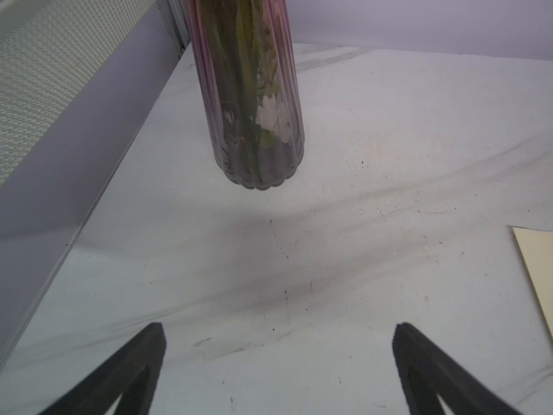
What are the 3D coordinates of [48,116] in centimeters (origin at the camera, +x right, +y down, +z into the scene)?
(-13.7, -5.2, 14.4)

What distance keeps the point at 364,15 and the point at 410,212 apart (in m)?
0.308

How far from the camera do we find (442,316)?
0.199 metres

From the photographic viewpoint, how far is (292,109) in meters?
0.207

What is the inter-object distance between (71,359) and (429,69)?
0.534m

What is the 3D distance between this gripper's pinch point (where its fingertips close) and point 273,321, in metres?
0.122

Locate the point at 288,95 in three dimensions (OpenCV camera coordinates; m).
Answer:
(0.011, -0.088, 0.195)

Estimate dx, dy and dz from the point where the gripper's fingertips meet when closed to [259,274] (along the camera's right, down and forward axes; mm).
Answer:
(-19, 11, 132)

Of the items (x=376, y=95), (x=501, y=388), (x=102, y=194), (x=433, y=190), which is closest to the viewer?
(x=501, y=388)

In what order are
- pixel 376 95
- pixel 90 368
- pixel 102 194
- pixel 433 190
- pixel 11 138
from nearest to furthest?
pixel 11 138
pixel 90 368
pixel 433 190
pixel 102 194
pixel 376 95

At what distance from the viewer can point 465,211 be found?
239 mm

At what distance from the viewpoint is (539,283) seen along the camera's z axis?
20.3cm

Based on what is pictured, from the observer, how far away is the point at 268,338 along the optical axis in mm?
203

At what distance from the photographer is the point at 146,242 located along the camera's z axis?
0.828 feet

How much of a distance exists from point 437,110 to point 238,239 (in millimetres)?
303

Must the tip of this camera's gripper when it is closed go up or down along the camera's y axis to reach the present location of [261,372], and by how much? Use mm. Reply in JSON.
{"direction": "down", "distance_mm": 78}

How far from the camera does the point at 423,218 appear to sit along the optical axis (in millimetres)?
239

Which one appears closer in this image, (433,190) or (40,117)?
(40,117)

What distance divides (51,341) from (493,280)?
0.405m

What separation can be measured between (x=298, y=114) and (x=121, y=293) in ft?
0.770

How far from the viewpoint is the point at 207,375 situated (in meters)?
0.195

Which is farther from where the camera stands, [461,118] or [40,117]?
[461,118]

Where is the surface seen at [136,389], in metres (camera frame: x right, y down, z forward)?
(-0.048, 0.059, 0.083)

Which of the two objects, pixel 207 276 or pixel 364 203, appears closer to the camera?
pixel 207 276

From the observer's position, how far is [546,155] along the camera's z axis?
263mm

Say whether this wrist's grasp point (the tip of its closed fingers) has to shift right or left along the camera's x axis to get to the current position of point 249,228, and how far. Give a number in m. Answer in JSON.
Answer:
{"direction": "left", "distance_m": 0.031}

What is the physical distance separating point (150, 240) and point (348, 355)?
0.717 ft
